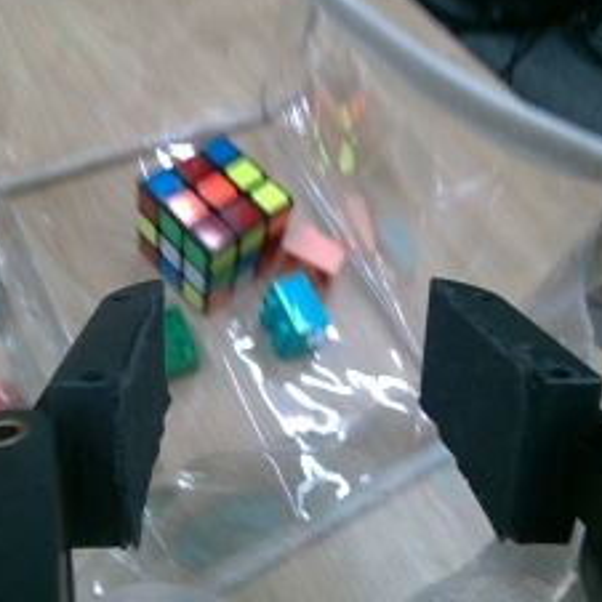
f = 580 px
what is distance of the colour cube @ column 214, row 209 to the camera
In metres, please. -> Roughly 0.275m.
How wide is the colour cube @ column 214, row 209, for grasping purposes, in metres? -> Roughly 0.072m.
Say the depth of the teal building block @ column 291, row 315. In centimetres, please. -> Roughly 27.9cm.
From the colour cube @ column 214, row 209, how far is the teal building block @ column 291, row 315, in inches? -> Roughly 2.5in.
